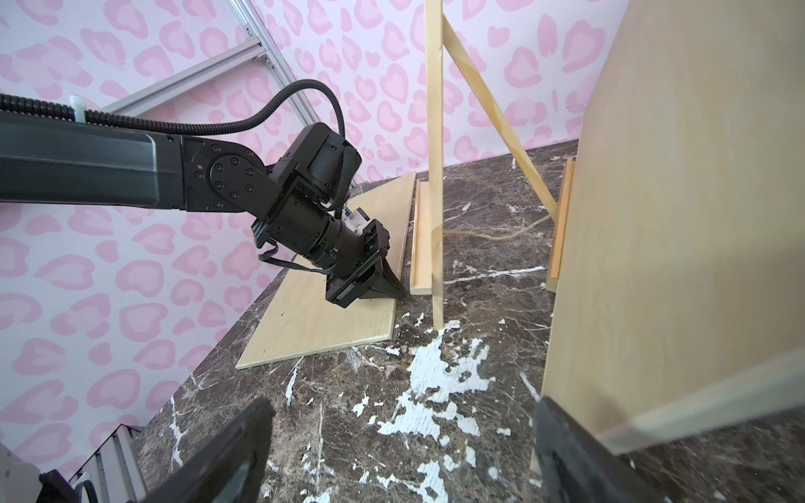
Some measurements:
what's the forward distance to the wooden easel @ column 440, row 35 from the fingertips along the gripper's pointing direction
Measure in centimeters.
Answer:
about 17.7 cm
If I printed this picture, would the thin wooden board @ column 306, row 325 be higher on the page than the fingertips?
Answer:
yes
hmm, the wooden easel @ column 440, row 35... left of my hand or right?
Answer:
right
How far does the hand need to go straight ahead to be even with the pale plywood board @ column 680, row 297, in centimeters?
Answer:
about 0.9 cm
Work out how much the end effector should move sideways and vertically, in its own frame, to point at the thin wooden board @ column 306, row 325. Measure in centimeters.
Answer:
left by 15.7 cm; down by 22.0 cm
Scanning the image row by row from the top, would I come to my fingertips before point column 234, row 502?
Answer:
yes
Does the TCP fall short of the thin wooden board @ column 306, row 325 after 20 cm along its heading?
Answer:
yes
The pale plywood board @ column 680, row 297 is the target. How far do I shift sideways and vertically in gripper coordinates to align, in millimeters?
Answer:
right by 85 mm; up by 38 mm
